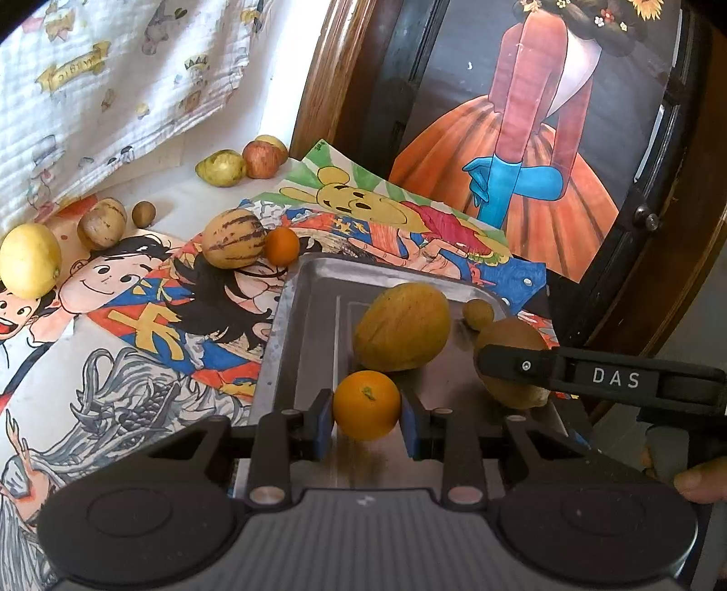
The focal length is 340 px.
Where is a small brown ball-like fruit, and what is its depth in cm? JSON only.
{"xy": [478, 313], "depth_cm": 27.0}
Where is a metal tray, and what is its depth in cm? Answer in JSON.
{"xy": [318, 282], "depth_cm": 27.4}
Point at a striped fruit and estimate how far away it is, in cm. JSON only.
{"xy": [100, 222], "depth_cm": 20.3}
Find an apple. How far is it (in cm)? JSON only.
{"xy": [260, 158], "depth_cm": 42.9}
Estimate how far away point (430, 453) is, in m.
0.098
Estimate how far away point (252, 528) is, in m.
0.049
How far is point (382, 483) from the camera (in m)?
0.151
